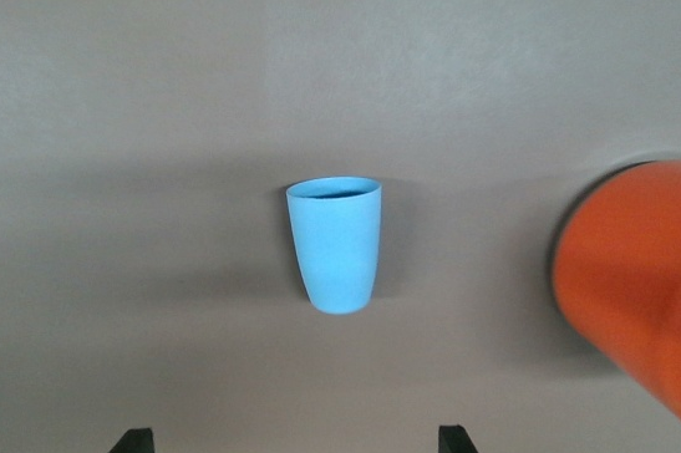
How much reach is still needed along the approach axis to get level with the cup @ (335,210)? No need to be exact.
8 inches.
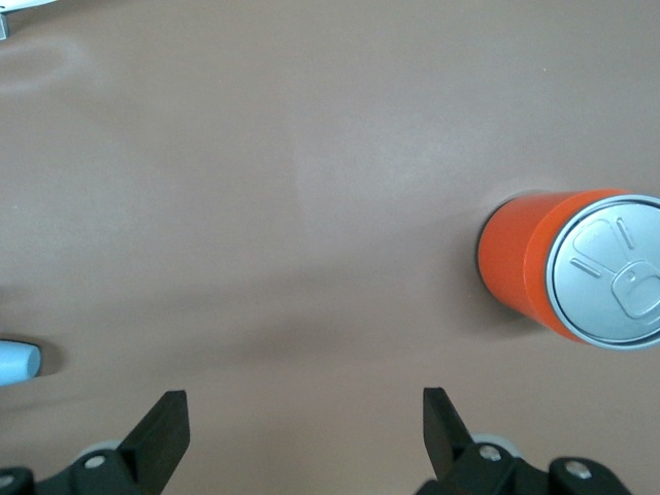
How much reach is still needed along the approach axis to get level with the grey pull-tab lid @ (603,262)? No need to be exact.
10 inches.
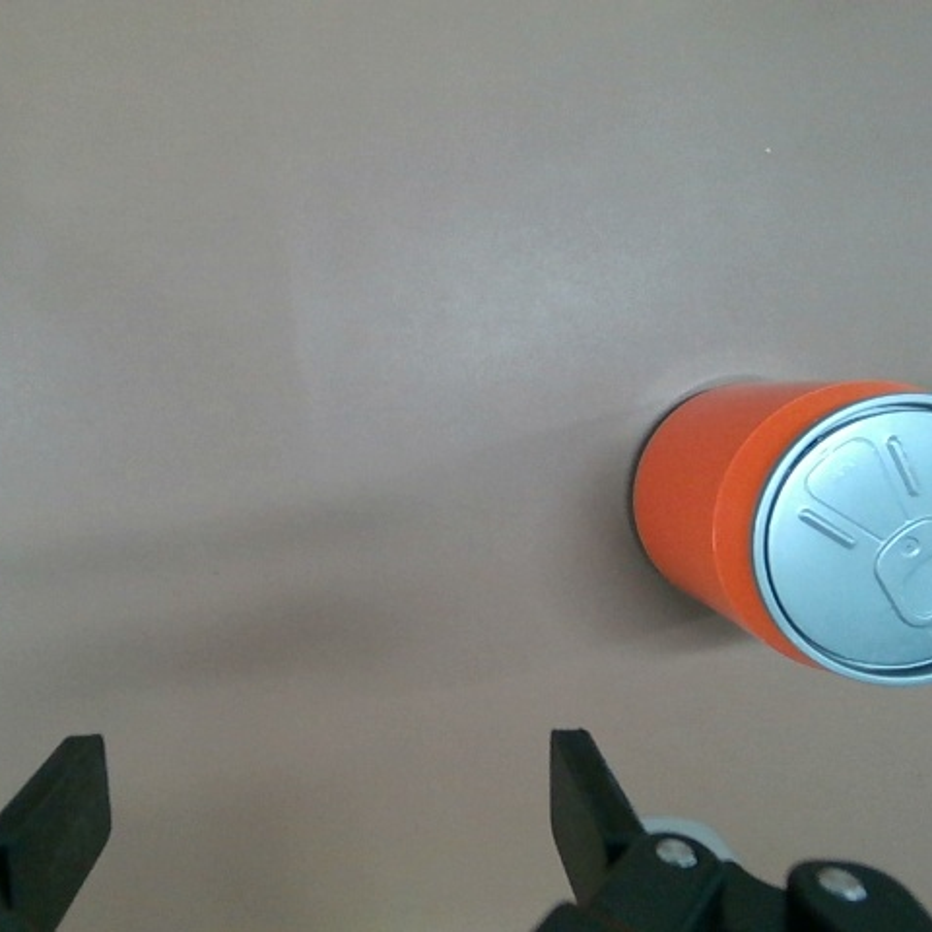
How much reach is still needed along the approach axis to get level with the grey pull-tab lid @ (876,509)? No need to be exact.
10 inches.
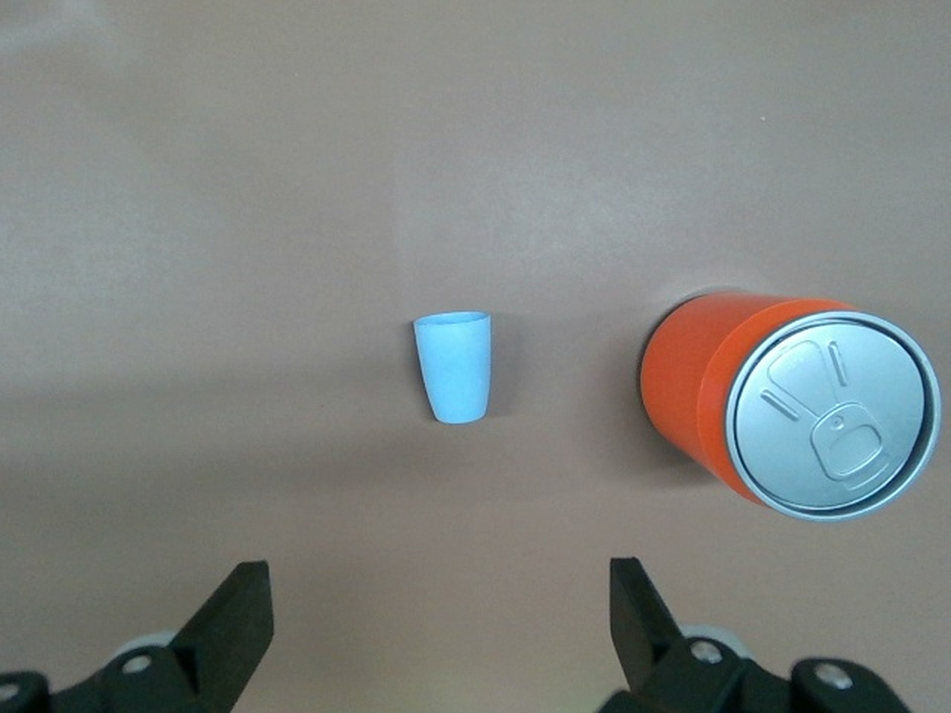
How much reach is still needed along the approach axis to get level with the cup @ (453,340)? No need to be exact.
16 inches.
